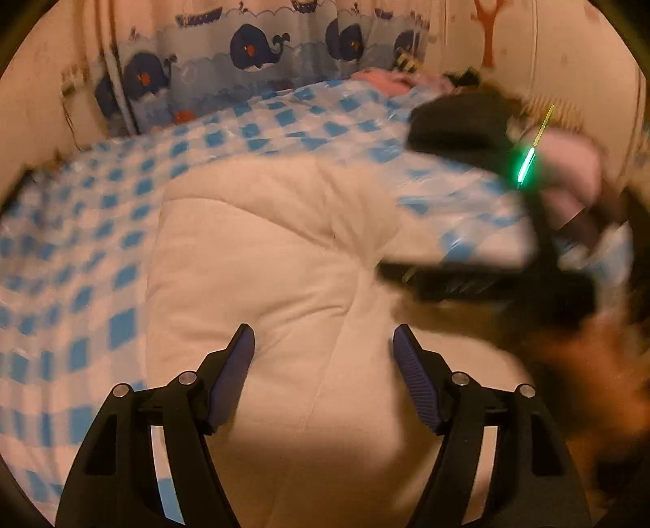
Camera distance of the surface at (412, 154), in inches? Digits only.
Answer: 18.5
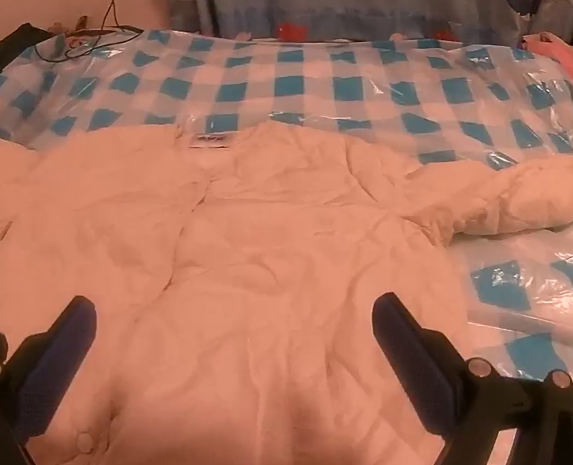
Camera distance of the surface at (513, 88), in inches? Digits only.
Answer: 20.9
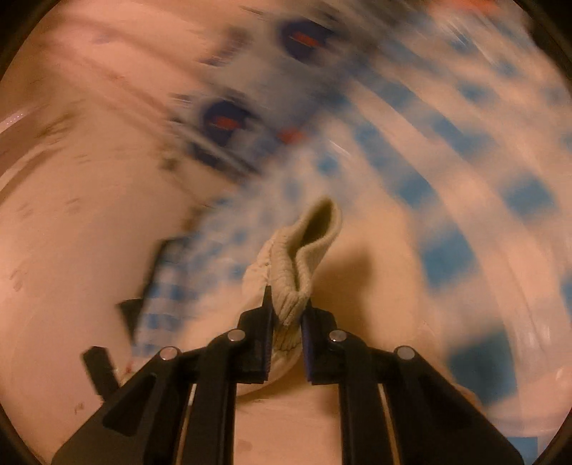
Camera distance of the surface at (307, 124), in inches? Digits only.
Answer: 26.9
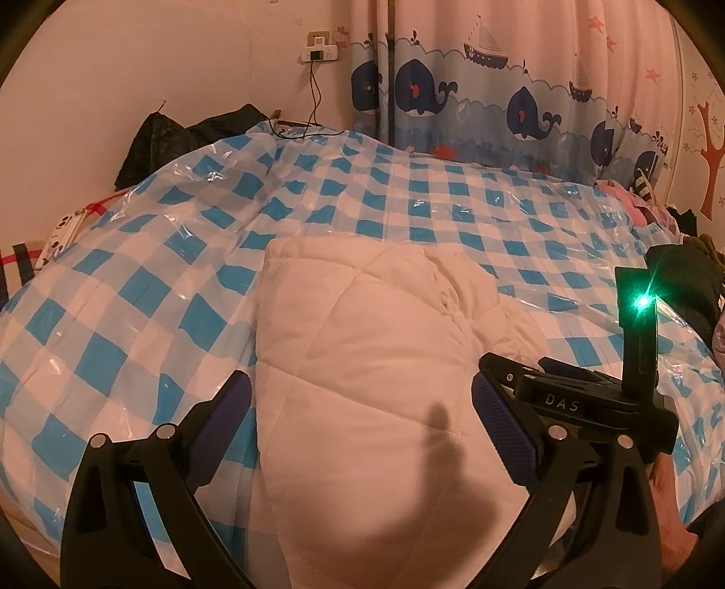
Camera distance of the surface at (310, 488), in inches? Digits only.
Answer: 4.5
